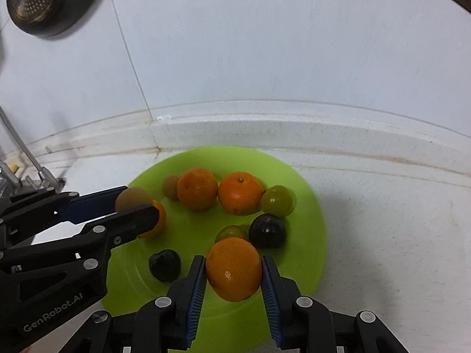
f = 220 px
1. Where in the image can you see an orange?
(x=234, y=268)
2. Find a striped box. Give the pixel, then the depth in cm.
Not in view.
